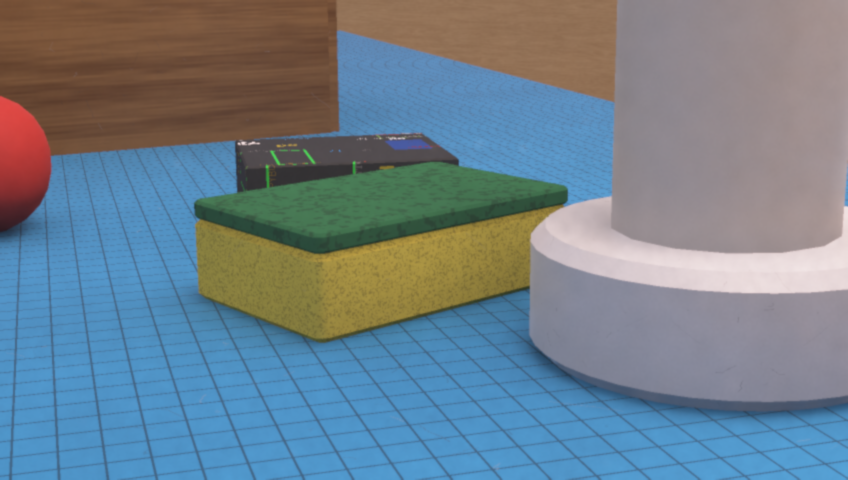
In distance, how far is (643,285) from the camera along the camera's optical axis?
11.63 inches

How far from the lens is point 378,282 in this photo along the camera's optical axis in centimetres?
35.8

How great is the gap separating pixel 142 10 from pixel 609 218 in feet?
1.352

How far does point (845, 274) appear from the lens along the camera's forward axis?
0.292m

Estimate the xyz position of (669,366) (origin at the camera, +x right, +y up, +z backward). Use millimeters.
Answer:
(60, -31, -296)

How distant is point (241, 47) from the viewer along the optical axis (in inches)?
28.04

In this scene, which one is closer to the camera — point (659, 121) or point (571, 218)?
point (659, 121)

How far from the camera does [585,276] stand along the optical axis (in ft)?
1.007

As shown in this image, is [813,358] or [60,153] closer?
[813,358]

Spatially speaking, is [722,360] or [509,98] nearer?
[722,360]

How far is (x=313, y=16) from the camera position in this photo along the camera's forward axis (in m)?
0.729

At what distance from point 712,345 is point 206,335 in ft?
0.489

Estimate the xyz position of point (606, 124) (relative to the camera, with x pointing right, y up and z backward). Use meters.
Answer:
(0.116, 0.073, -0.776)

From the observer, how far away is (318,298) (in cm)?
34.6

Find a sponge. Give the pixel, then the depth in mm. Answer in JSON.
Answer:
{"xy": [370, 246], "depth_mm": 355}

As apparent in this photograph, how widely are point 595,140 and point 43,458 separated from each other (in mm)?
489

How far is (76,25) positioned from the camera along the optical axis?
66.6cm

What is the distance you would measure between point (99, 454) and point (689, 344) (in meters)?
0.140
